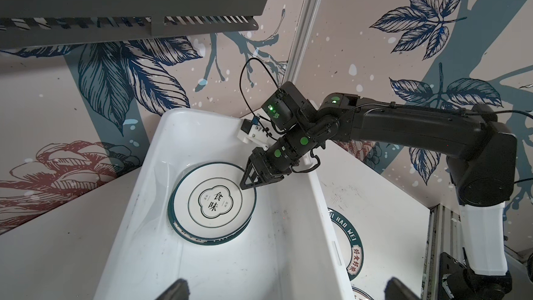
In what sideways direction, relative to this photo, does the green-rimmed plate located at (x=209, y=241) have to be moved to line up with the gripper?

Right

Is the white plate located at (x=216, y=203) to be moved right or left in the image to line up with the gripper, which stays still?

Right

